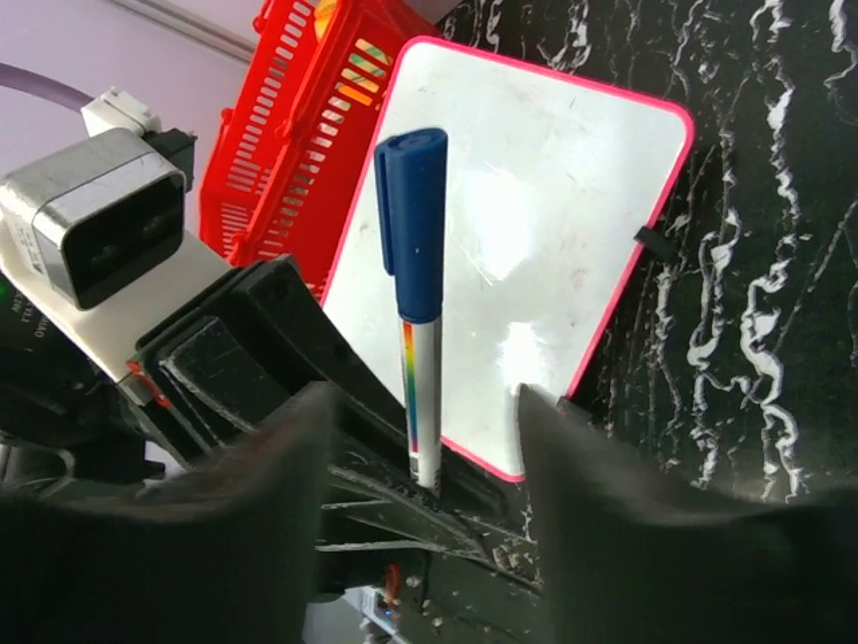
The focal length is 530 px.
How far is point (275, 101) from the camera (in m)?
0.788
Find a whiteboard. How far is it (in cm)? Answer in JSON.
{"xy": [565, 161], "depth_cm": 43.9}
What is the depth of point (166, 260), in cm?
18.2
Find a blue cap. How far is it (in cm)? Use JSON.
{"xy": [409, 160], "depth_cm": 9.4}
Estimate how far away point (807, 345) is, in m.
0.340
